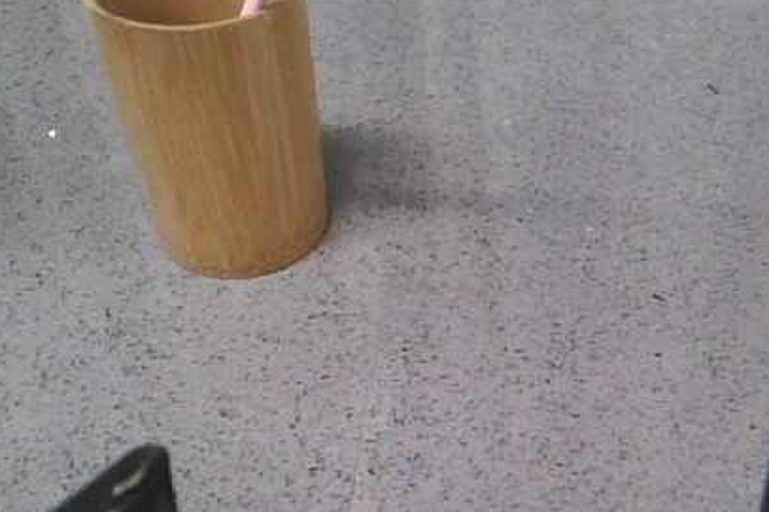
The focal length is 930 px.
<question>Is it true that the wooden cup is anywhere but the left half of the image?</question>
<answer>no</answer>
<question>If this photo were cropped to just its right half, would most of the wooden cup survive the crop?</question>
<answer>no</answer>
